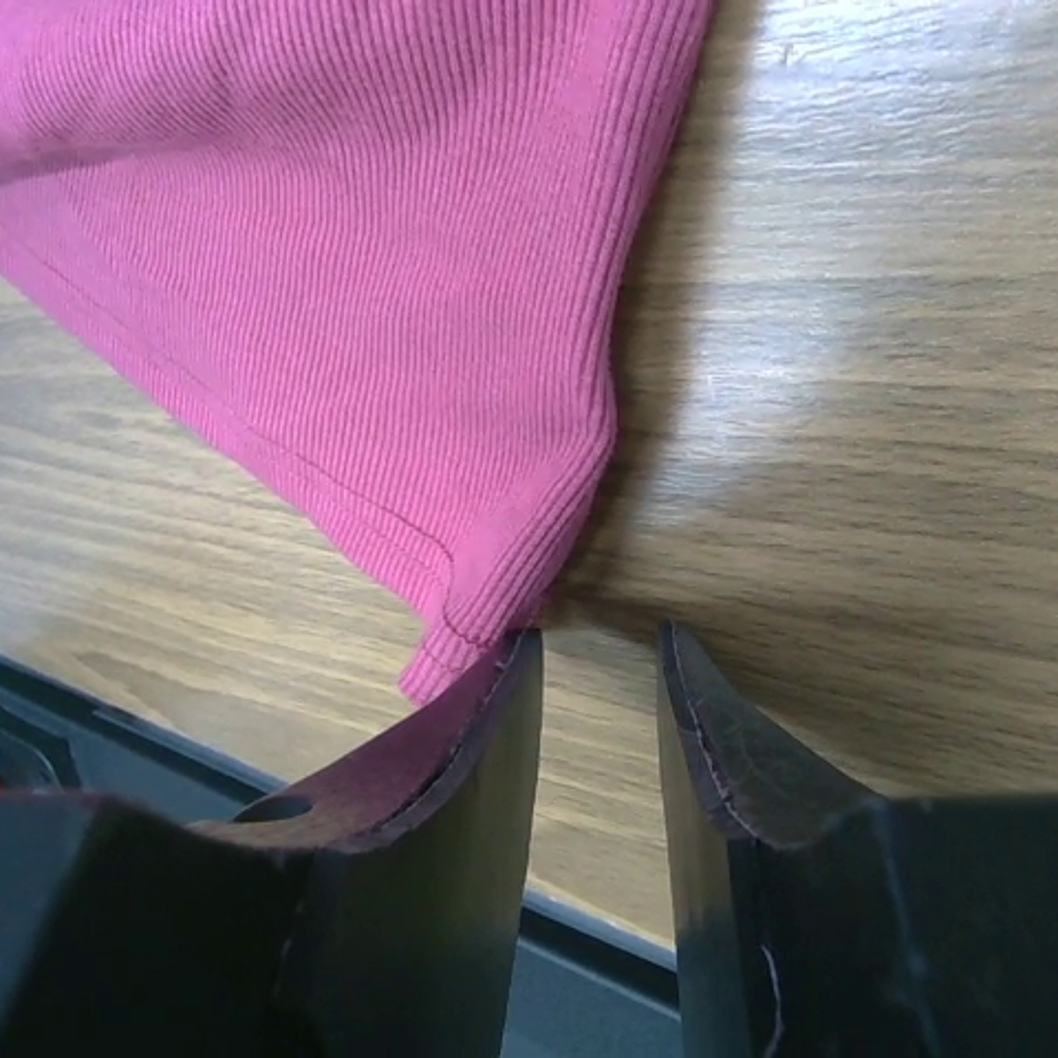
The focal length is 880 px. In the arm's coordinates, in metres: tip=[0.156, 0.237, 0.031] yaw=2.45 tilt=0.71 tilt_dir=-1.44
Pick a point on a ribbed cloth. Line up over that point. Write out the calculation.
Ribbed cloth: at (338, 221)
Where the gripper would land: (625, 626)
Offset right in the image ≈ -0.051 m
Offset up in the image ≈ 0.068 m
Image right, in the arm's axes = (cos(yaw), sin(yaw)) = (cos(2.45), sin(2.45)) = (-0.770, 0.638)
Image up, in the arm's axes = (-sin(yaw), cos(yaw)) = (-0.638, -0.770)
Move = offset right × image right + offset up × image up = -0.051 × (-0.770, 0.638) + 0.068 × (-0.638, -0.770) = (-0.004, -0.085) m
New position = tip + move = (0.156, 0.237) + (-0.004, -0.085) = (0.152, 0.152) m
Distance to move = √((-0.004)² + (-0.085)²) = 0.085 m
Lined up to begin with (within 0.02 m)? 0.085 ≥ 0.02, so no
